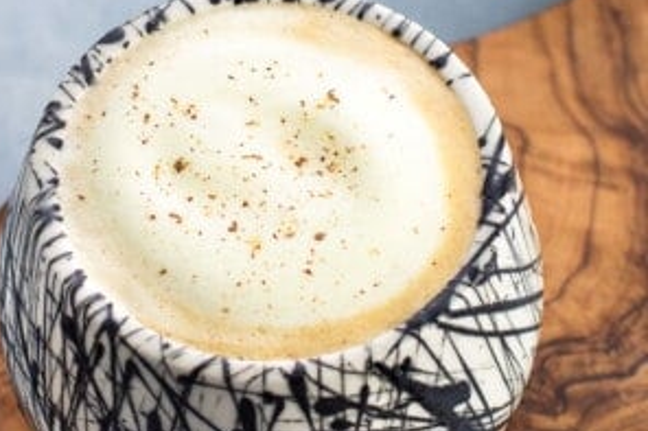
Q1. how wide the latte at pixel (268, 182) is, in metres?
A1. 0.071 metres

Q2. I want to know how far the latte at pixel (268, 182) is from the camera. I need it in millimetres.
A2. 530 millimetres

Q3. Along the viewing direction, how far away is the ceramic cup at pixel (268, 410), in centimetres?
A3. 51.1 centimetres

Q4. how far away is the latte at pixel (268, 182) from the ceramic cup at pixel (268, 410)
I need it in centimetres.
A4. 4.2 centimetres

